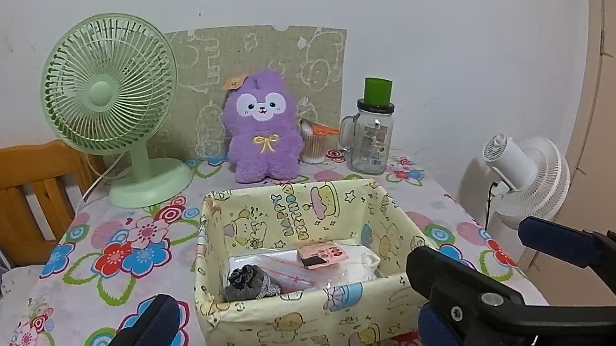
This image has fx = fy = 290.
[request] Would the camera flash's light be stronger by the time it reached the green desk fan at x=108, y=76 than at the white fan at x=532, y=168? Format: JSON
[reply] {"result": "yes"}
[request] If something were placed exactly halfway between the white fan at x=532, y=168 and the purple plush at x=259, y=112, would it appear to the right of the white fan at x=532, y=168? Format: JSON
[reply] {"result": "no"}
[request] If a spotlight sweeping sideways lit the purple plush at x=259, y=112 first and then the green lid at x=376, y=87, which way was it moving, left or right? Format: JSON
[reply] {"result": "right"}
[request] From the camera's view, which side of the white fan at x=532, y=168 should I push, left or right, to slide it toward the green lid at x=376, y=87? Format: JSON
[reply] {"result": "right"}
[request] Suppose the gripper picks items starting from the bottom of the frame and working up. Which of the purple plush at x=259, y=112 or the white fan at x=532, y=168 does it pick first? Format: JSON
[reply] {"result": "the white fan"}
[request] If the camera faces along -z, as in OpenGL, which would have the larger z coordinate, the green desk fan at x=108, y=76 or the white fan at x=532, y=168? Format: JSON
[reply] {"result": "the green desk fan"}
